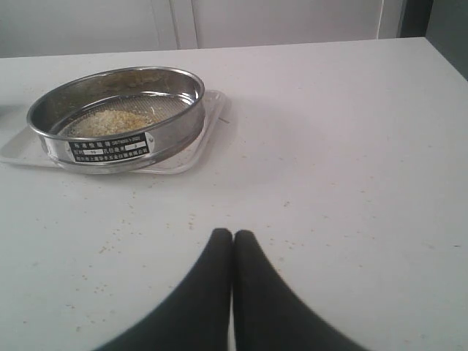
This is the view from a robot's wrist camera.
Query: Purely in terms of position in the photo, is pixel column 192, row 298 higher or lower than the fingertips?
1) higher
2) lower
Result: 2)
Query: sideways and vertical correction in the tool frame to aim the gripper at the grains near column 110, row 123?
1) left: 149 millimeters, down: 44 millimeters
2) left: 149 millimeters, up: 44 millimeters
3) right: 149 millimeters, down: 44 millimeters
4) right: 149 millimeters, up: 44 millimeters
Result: 1)
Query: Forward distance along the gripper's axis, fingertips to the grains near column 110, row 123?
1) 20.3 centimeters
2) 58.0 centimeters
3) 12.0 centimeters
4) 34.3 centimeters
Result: 4)
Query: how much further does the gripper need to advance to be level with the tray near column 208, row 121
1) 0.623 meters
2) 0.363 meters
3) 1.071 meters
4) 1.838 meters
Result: 2)
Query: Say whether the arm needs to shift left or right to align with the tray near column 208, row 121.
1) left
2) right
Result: 1)
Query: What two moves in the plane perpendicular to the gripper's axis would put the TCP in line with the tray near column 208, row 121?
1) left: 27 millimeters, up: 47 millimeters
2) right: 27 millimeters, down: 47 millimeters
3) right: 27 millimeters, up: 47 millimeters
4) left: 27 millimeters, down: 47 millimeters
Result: 4)
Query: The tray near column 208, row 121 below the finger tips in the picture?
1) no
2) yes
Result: 1)
